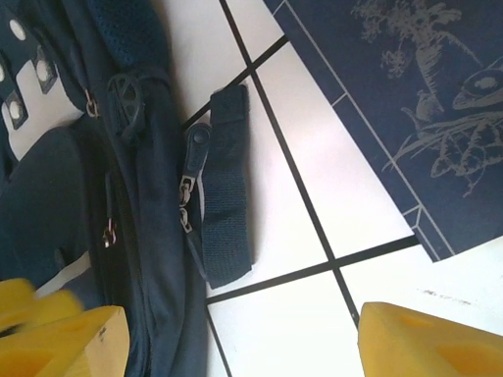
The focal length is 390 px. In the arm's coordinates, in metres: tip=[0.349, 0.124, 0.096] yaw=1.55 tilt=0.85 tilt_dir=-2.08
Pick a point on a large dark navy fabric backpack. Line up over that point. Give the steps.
Large dark navy fabric backpack: at (52, 64)
Spot straight below the gripper: (392, 250)
Offset right in the image: about -0.201 m
Offset up in the image: about 0.095 m
Image right, in the arm's axes = (cos(yaw), sin(yaw)) = (cos(1.55), sin(1.55)) = (0.021, 1.000)
Image up, in the arm's axes = (-sin(yaw), cos(yaw)) = (-1.000, 0.021)
Move = offset right * image right + offset up * image up = -0.201 * (0.021, 1.000) + 0.095 * (-1.000, 0.021) = (-0.099, -0.199) m
New position = tip + move = (0.349, 0.124) + (-0.099, -0.199) = (0.250, -0.075) m
Distance to move = sqrt((-0.099)^2 + (-0.199)^2) = 0.222 m
Lined up to begin with (within 0.02 m)? 0.222 >= 0.02, so no
